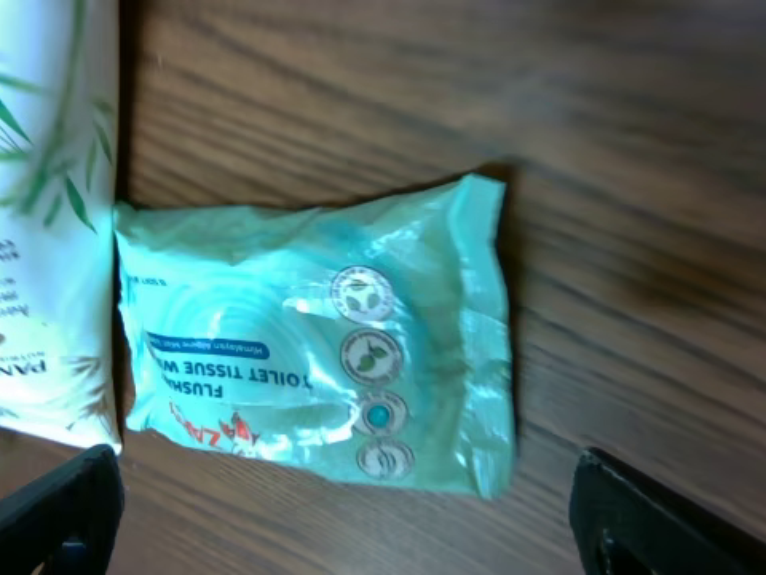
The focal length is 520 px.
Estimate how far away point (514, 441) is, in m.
0.139
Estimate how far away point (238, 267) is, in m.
0.125
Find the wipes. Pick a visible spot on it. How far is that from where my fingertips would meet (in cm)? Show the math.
Where the fingertips would meet: at (342, 475), depth ~ 9.5 cm
Wipes: at (315, 376), depth ~ 12.6 cm
Ahead = object depth - fingertip depth = 12.6 - 9.5 = 3.1 cm
Right of the fingertips ~ -0.7 cm
Down from the fingertips ~ -1.3 cm
Distance = sqrt(ahead**2 + right**2 + down**2) = sqrt(3.1**2 + (-0.7)**2 + (-1.3)**2) = 3.4 cm
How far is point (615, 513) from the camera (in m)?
0.080
